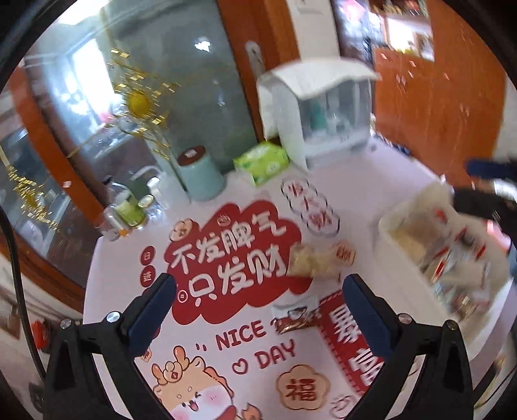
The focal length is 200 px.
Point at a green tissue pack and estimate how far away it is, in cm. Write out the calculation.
Location: (266, 159)
Edges: (252, 147), (271, 177)
Span in the image = √((271 − 252)² + (177 − 147)²) = 36 px
True span ≈ 9.7 cm
Distance from the camera = focal length × true span / span in the image = 200 × 9.7 / 36 = 53.9 cm
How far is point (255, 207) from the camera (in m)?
0.48
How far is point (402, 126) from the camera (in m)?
1.37
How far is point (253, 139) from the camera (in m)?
0.60
